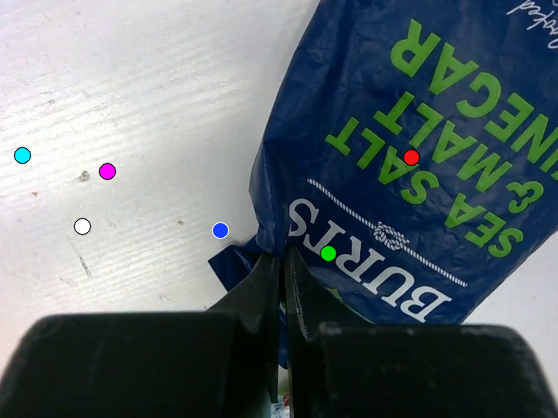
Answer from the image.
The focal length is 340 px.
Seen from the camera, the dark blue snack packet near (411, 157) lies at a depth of 5 inches.
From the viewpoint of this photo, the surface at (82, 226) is 6 inches away.
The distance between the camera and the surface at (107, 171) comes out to 5 inches.
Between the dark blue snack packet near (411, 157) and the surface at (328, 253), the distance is 2 inches.
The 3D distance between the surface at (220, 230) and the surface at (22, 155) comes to 3 inches.
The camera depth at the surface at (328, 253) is 5 inches.
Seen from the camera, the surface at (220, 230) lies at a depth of 6 inches.
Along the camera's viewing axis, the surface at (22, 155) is 5 inches out.
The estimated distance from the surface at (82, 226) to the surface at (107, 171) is 1 inch.
